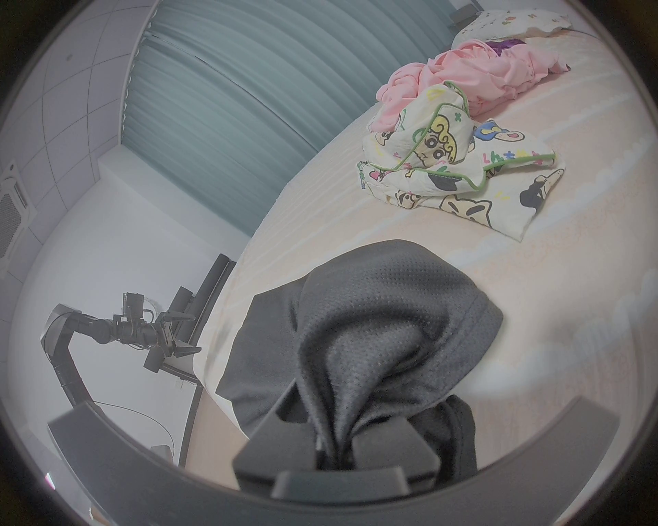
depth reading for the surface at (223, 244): 218.3 centimetres
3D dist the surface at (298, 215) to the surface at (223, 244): 217.1 centimetres
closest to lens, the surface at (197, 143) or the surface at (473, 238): the surface at (473, 238)
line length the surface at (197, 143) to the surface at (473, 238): 238.4 centimetres
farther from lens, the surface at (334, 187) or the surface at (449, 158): the surface at (334, 187)
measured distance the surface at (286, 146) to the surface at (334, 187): 145.4 centimetres
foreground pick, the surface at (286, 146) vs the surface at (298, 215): the surface at (298, 215)
